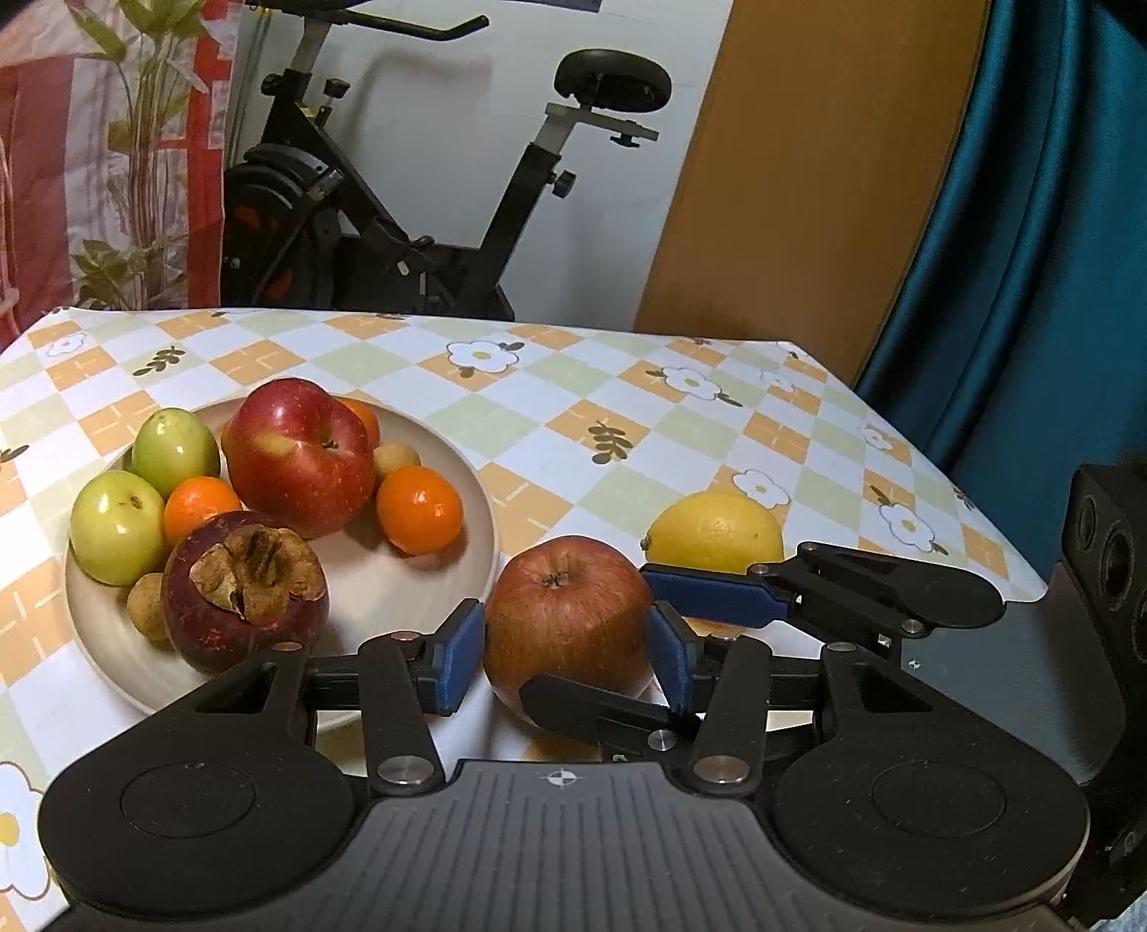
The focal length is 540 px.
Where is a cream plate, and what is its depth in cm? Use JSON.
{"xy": [384, 590], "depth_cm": 21.0}
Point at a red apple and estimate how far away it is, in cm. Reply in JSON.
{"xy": [296, 451], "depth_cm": 18.2}
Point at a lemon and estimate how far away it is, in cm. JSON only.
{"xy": [726, 532], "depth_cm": 22.0}
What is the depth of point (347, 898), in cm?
3.8
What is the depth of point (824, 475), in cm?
37.9
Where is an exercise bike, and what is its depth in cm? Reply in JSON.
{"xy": [288, 254], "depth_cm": 96.2}
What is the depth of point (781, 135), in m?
0.48
